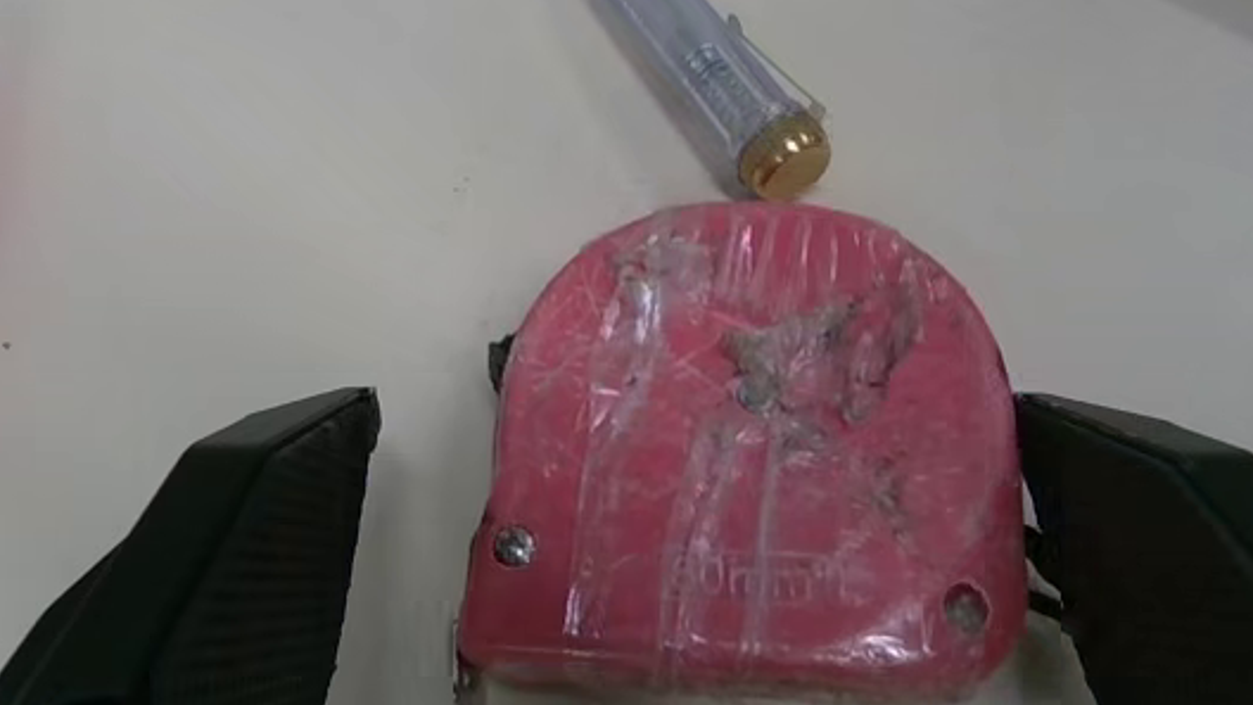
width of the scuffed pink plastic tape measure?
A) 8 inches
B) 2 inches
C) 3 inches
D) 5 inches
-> B
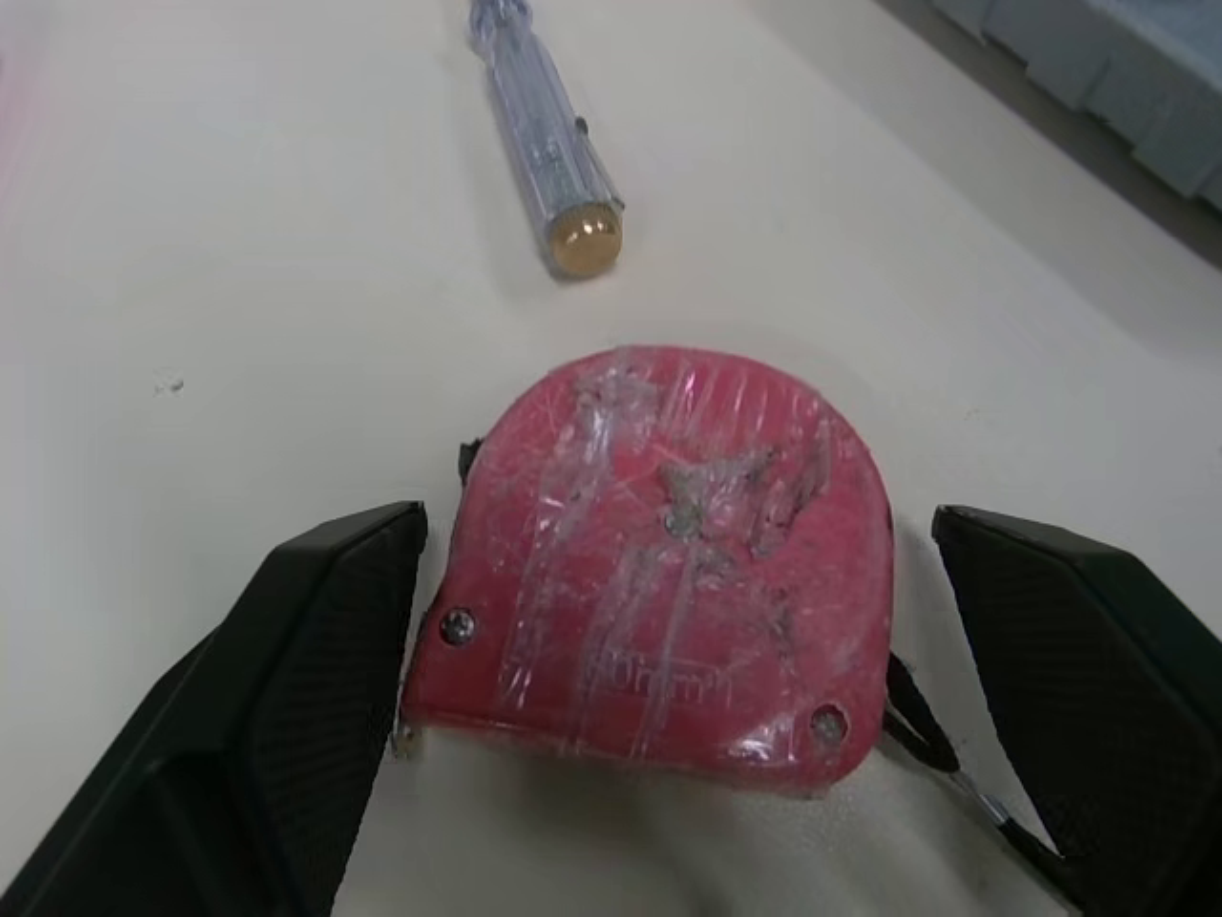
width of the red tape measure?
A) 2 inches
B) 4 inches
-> A
